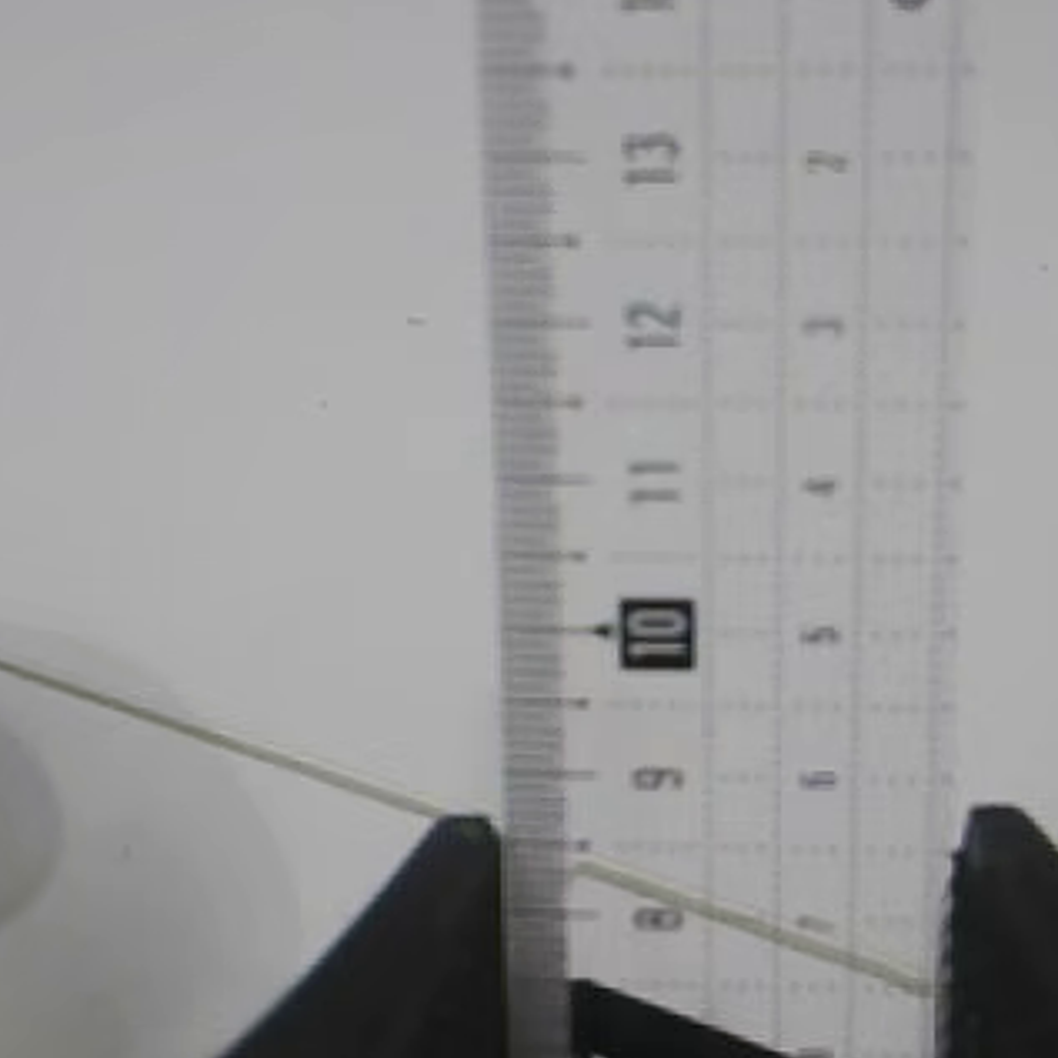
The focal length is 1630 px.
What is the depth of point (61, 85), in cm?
57.5
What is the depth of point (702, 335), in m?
0.103
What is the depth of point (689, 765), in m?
0.110
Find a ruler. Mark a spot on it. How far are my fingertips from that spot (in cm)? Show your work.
Where the fingertips would meet: pixel (717, 857), depth ≈ 12.1 cm
Ruler: pixel (722, 101), depth ≈ 10.0 cm
Forward = object depth - fingertip depth = 10.0 - 12.1 = -2.1 cm
Right of the fingertips ≈ 0.1 cm
Down from the fingertips ≈ -5.1 cm
Total distance = √(forward² + right² + down²) = √((-2.1)² + 0.1² + (-5.1)²) = 5.5 cm
